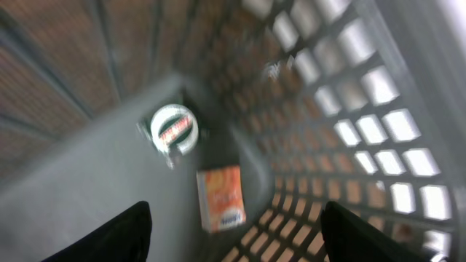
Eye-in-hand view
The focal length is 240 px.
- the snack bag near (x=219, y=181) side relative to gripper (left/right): Left.
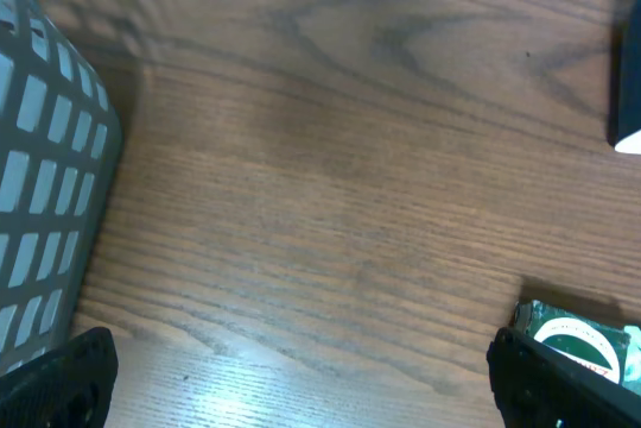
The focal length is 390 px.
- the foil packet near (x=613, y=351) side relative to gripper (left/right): Right.
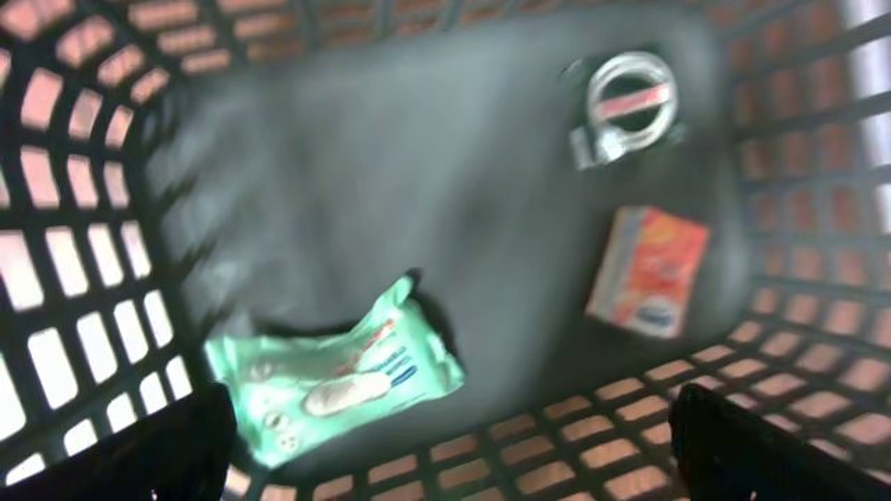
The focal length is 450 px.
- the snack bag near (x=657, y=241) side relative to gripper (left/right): Right.
